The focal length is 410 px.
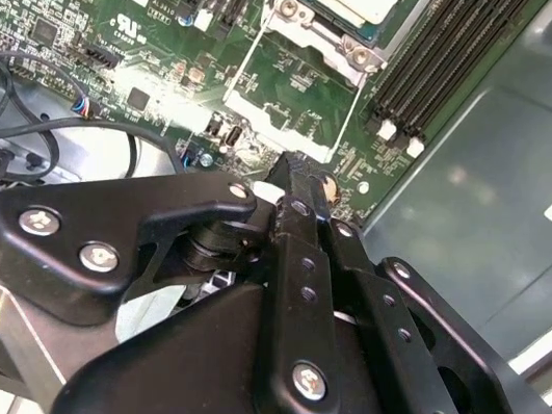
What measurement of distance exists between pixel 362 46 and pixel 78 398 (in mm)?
213

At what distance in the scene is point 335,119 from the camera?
0.244 meters

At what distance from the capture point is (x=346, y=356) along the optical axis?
81mm

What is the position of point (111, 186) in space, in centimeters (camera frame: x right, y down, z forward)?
(-3.5, -0.4, 8.8)

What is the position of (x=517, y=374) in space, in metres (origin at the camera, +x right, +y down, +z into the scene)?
(0.057, 0.039, 0.097)

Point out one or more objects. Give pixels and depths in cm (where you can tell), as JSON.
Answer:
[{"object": "cpu cover", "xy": [274, 113]}, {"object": "green board", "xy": [145, 20], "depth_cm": 21.7}]

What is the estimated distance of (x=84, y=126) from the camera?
0.772ft

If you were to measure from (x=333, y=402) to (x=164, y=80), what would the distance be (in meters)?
0.211

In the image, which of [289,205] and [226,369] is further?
[289,205]

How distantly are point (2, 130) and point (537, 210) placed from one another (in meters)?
0.266

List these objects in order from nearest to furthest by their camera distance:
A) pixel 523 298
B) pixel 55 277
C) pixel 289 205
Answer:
pixel 55 277 → pixel 289 205 → pixel 523 298

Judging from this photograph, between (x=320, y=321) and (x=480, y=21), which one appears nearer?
(x=320, y=321)

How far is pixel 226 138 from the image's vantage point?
23.7 centimetres

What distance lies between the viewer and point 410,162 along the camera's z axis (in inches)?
10.20

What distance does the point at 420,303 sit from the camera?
0.360 ft

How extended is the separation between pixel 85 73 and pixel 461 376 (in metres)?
0.232

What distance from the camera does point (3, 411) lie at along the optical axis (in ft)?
1.363

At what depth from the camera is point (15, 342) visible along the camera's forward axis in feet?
0.216
